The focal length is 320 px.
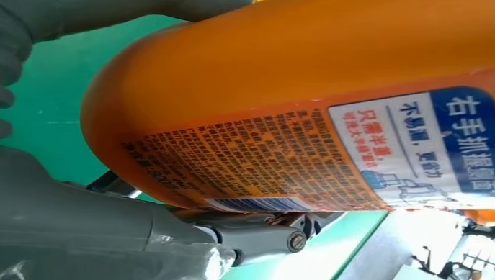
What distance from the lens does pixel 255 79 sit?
0.276 feet

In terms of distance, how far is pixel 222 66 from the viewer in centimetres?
8.8

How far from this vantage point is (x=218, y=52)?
8.8 cm

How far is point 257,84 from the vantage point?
0.276ft
